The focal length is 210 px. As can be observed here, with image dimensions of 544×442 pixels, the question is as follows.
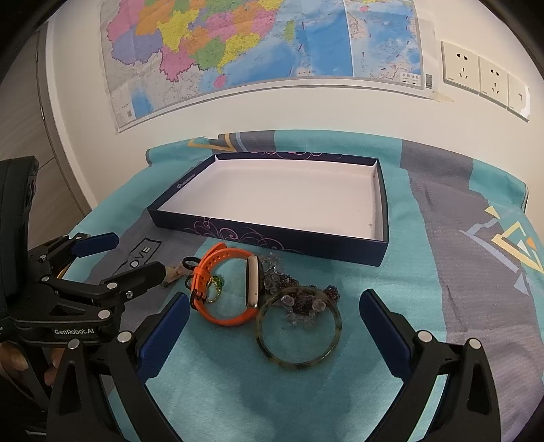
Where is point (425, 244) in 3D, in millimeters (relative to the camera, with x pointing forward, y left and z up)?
(182, -165, -10)

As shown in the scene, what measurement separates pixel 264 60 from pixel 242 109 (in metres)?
0.123

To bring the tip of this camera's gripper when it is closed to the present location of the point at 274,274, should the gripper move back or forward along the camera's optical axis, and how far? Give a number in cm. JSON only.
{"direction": "forward", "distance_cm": 3.8}

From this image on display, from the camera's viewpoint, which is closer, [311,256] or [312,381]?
[312,381]

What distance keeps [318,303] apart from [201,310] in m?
0.092

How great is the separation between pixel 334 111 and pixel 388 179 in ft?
0.561

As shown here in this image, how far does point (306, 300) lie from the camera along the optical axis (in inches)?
5.98

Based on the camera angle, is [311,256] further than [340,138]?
No

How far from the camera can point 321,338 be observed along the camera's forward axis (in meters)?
0.137

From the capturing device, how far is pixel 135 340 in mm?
61

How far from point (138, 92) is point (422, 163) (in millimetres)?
764

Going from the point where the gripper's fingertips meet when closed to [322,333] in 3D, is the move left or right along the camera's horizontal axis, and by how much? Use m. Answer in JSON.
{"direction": "right", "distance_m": 0.036}

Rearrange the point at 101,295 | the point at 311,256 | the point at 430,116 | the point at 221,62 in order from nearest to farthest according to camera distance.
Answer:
the point at 101,295, the point at 311,256, the point at 430,116, the point at 221,62

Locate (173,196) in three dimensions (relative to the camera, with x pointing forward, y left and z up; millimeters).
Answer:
(298, 157, 62)

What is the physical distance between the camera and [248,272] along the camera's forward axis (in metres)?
0.159

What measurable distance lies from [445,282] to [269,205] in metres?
0.225

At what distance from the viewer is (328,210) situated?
0.245 m

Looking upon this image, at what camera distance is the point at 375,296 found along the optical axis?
3.75 inches

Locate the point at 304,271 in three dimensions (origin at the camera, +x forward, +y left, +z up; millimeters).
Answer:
(186, -28, -33)

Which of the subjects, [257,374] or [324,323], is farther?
[324,323]

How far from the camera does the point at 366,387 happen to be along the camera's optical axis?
102 millimetres

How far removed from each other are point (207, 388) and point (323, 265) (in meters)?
0.145

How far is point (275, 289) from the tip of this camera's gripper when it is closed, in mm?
31

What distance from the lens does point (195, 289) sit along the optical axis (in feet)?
0.532

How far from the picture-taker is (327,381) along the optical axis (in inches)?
4.39

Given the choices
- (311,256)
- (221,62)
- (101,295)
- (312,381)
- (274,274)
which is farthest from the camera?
(221,62)

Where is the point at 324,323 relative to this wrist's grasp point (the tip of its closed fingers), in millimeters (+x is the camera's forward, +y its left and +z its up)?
(16, -38, -31)
